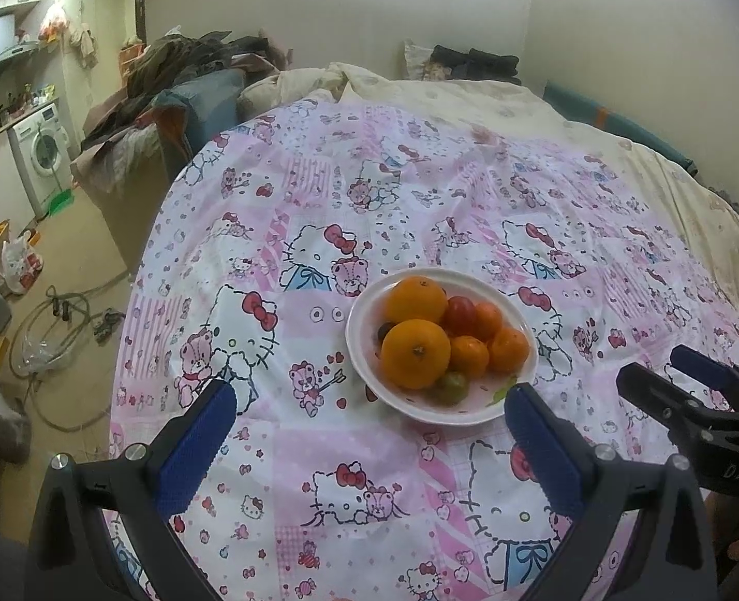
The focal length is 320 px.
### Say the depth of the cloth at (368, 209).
Maybe 47.4 cm.

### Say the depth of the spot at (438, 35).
Maybe 119.7 cm.

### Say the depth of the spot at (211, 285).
Maybe 31.8 cm.

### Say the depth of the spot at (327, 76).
Maybe 83.9 cm.

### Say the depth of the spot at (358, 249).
Maybe 40.0 cm.

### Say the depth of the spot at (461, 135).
Maybe 75.8 cm.

